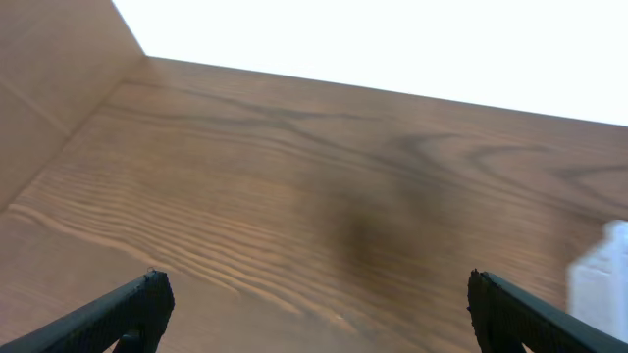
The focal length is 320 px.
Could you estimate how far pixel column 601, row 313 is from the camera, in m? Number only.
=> 0.260
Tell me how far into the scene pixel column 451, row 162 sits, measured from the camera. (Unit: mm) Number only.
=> 423
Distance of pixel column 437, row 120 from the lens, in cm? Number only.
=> 46.4
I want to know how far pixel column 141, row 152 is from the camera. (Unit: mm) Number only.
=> 482
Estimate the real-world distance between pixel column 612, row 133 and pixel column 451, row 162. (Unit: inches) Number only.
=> 8.7
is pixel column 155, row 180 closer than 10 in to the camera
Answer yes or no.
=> No
